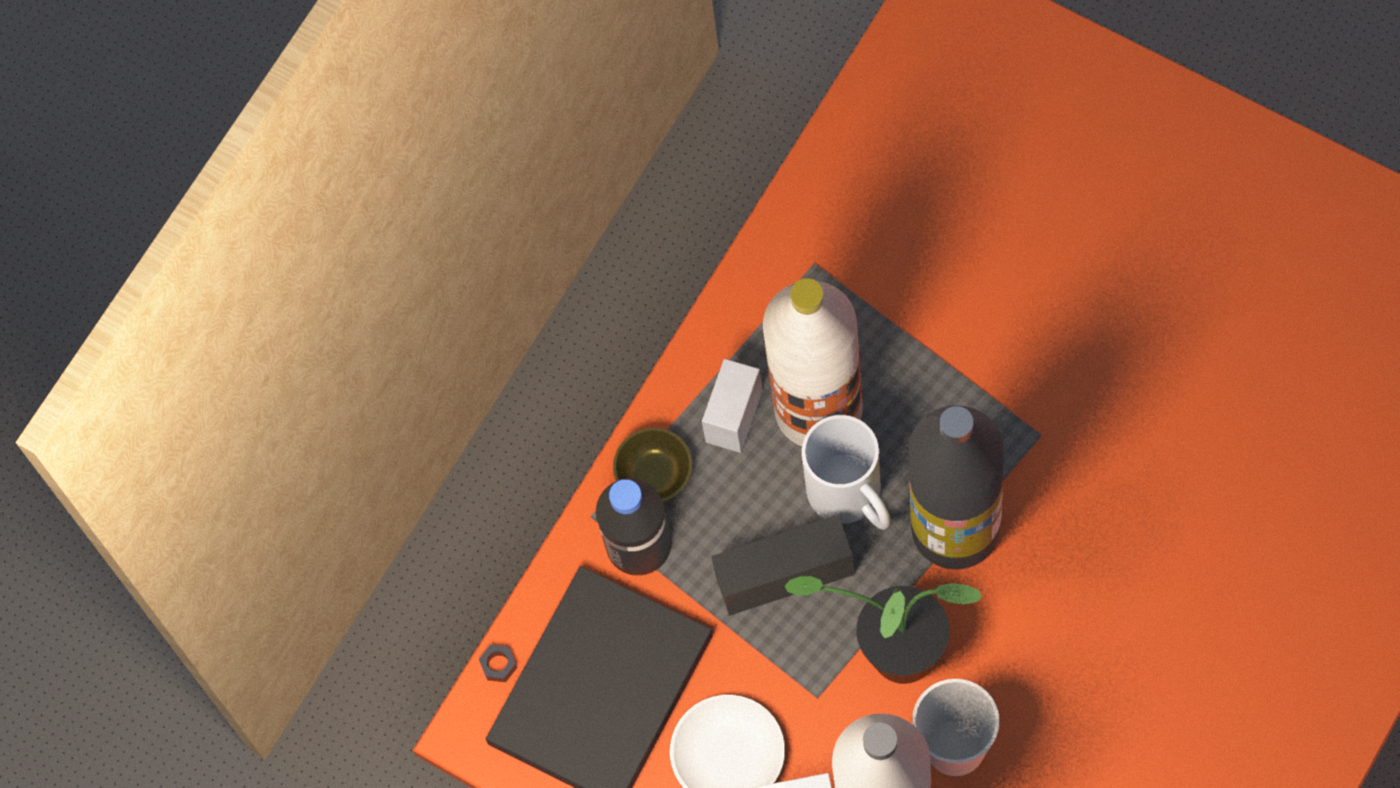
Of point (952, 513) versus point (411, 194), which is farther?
point (411, 194)

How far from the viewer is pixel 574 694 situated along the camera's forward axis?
3.416m

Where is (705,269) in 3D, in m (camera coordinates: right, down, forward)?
(0.007, -0.150, 4.243)

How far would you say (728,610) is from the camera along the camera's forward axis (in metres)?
3.440

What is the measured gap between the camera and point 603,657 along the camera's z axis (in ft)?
11.243

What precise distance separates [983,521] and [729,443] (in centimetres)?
29.6

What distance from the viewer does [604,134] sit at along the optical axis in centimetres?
407.9

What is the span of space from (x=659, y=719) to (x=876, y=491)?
30.9cm

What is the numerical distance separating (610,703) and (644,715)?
3.5cm

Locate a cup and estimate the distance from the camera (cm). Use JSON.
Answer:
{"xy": [956, 725], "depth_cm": 340.3}

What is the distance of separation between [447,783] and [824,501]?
81.7 centimetres

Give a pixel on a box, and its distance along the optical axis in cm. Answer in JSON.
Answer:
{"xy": [732, 405], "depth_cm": 346.2}

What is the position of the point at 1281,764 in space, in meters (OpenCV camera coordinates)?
(0.556, 0.354, 3.373)

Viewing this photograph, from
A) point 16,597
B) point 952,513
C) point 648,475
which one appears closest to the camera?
point 952,513

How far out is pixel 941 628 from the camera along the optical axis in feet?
11.017

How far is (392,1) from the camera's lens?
3285mm

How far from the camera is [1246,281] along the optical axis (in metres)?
3.542

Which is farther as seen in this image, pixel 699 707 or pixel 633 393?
pixel 633 393

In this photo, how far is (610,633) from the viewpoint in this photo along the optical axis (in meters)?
3.435
